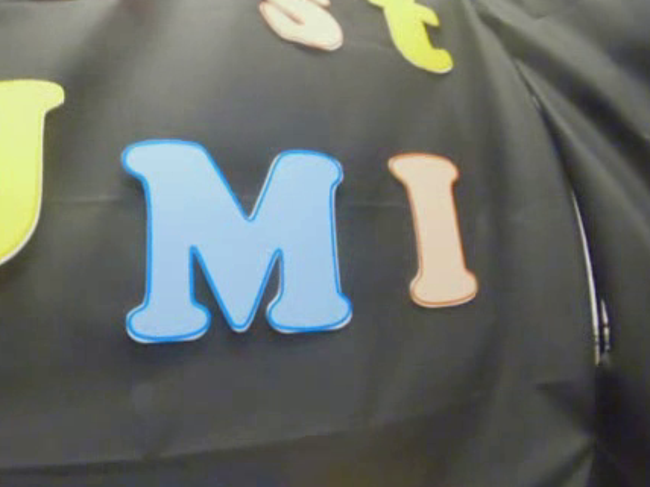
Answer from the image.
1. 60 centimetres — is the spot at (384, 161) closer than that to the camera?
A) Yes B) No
B
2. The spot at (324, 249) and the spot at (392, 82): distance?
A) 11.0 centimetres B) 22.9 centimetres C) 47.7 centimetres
C
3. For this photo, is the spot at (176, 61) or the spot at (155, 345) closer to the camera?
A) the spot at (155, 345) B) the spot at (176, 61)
A
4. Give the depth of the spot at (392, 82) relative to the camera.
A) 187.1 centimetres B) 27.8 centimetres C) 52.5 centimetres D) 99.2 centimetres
D
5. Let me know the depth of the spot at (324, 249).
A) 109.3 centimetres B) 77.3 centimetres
B
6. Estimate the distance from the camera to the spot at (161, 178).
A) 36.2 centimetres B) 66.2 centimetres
B
